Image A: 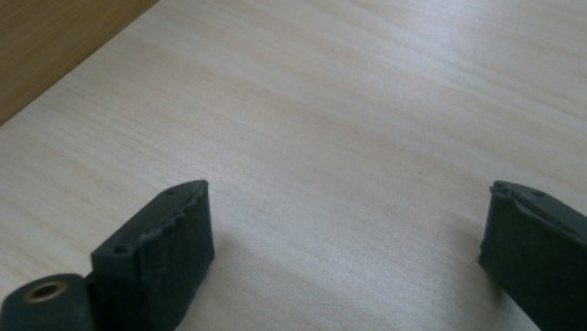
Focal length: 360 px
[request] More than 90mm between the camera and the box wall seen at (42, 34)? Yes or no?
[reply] Yes.
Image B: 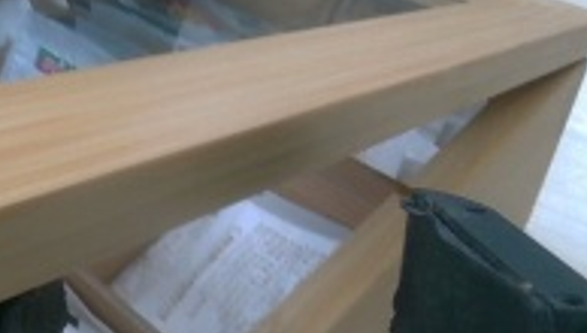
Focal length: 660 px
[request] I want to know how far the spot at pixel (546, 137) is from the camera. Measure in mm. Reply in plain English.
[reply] Maybe 212mm.
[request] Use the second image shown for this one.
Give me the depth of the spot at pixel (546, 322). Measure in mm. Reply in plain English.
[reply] About 74mm from the camera.
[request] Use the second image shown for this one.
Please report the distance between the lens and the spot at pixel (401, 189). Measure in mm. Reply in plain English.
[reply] Roughly 168mm.
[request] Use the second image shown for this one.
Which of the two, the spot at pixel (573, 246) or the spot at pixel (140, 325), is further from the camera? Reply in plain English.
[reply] That's the spot at pixel (573, 246).
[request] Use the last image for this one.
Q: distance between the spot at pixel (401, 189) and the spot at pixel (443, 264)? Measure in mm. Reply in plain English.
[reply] Just about 78mm.
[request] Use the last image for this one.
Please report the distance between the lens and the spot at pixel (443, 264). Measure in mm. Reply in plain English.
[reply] Close to 91mm.
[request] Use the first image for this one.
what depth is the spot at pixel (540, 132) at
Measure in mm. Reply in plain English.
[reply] 121mm from the camera.
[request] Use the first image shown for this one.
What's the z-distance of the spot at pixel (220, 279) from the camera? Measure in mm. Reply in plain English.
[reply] The depth is 101mm.
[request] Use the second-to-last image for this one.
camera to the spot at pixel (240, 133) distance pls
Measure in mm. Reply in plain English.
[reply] It's 125mm away.
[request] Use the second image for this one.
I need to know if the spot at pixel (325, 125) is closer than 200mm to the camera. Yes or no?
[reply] Yes.
